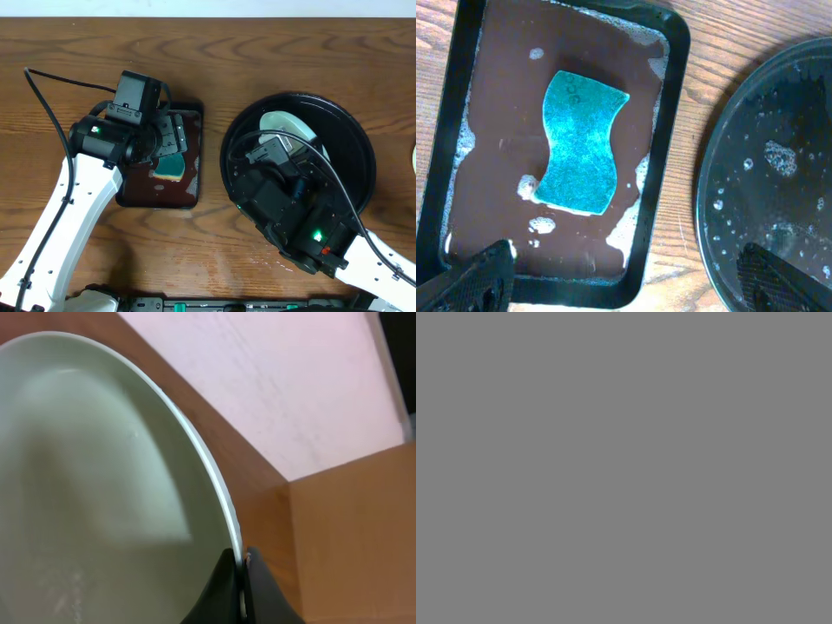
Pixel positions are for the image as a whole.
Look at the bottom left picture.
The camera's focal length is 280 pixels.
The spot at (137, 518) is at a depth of 12.4 cm.
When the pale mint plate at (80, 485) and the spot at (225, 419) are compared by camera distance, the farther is the spot at (225, 419).
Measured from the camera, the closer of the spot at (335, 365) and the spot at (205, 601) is the spot at (205, 601).
